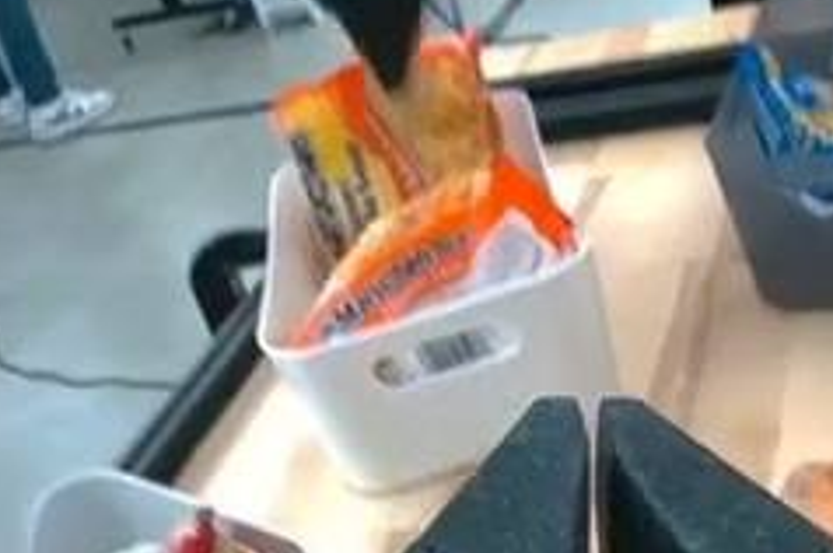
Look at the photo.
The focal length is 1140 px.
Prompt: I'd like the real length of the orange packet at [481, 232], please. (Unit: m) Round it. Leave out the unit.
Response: 0.10

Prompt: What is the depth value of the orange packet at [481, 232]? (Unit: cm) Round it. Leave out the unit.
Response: 45

